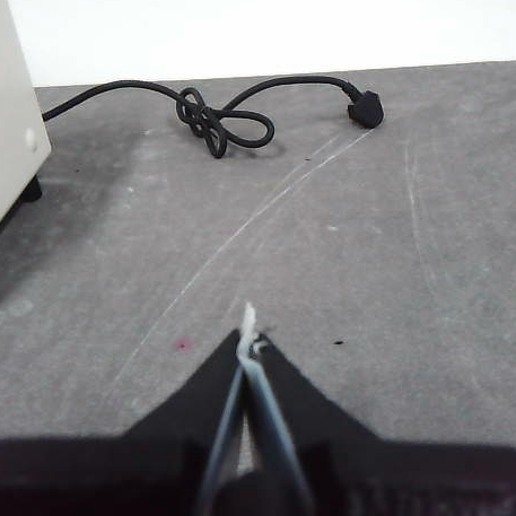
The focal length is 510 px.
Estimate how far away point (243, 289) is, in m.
0.331
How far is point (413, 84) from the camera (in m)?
0.648
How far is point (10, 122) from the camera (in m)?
0.383
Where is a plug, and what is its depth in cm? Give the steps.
Position in the image: (366, 112)
Edge pixels: (352, 101), (383, 116)
Apparent size = sqrt((383 - 352)^2 + (116 - 101)^2) = 34 px
True size ≈ 3.6 cm
Depth = focal length * true size / apparent size = 510 * 3.6 / 34 = 54.0 cm
